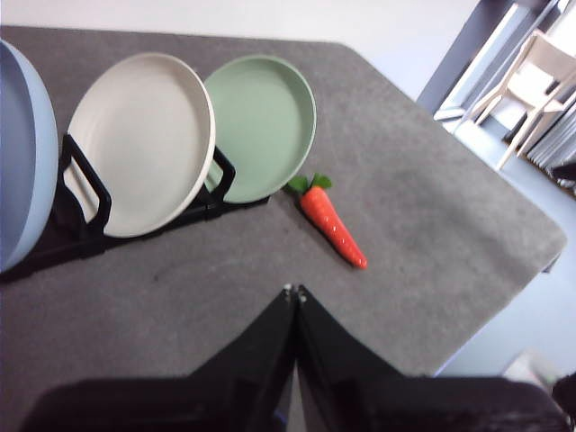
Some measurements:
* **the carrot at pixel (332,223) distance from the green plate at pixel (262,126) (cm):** 16.7
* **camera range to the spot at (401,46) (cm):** 138.9
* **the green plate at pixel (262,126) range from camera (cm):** 55.9
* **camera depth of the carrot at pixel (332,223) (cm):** 58.0
